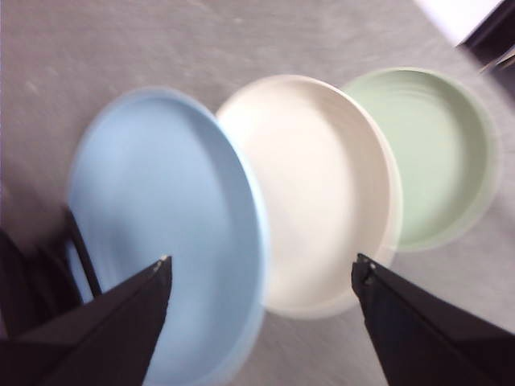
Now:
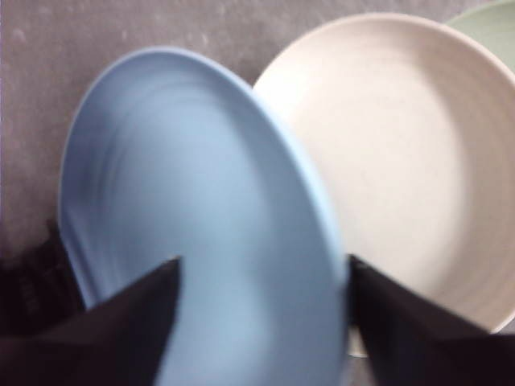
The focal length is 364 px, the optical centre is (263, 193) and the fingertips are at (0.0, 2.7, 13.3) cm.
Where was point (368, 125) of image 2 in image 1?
[292, 149]
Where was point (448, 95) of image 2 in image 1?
[339, 129]
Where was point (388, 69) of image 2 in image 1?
[302, 112]
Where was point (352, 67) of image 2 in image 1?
[279, 111]
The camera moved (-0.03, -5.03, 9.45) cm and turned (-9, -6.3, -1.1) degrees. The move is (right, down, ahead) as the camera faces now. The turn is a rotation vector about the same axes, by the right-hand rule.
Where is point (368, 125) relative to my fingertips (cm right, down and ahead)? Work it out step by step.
Same point in image 1: (292, 149)
Lens distortion: small
Corrected for the turn = (292, 149) rotated by (9, 6.3, 1.1) degrees = (336, 89)
Shift in y = 89 − 125 = -36 px
Pixels from centre = 89 − 193 = -104 px
Depth = (focal length × move down − pixels from centre × move ahead) ÷ shift = (364 × (-5.03) − (-104) × 9.45) ÷ (-36) = (-1830.92 − (-982.8)) ÷ (-36) = -848.12 ÷ (-36) = 23.6 cm
Right of the camera = (x − centre x) × depth ÷ focal length = (368 − 263) × 23.6 ÷ 364 = 6.8 cm
Down from the camera = (y − centre y) × depth ÷ focal length = (125 − 193) × 23.6 ÷ 364 = -4.4 cm
From the fingertips = (right, down, depth) − fingertips = (6.8, -4.4, 23.6) − (0.0, 2.7, 13.3) = (6.8, -7.1, 10.3) cm
Between the fingers? no
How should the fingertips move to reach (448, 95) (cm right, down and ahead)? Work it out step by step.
Same point in image 1: (339, 129)
Lens distortion: small
Corrected for the turn = (339, 129) rotated by (9, 6.3, 1.1) degrees = (388, 67)
Shift in x = 388 − 448 = -60 px
Pixels from centre = 388 − 263 = 125 px
Depth = (focal length × move right − pixels from centre × move ahead) ÷ shift = (364 × (-0.03) − 125 × 9.45) ÷ (-60) = (-10.92 − 1181.25) ÷ (-60) = -1192.17 ÷ (-60) = 19.9 cm
Right of the camera = (x − centre x) × depth ÷ focal length = (448 − 263) × 19.9 ÷ 364 = 10.1 cm
Down from the camera = (y − centre y) × depth ÷ focal length = (95 − 193) × 19.9 ÷ 364 = -5.4 cm
From the fingertips = (right, down, depth) − fingertips = (10.1, -5.4, 19.9) − (0.0, 2.7, 13.3) = (10.1, -8.1, 6.6) cm
Between the fingers? no
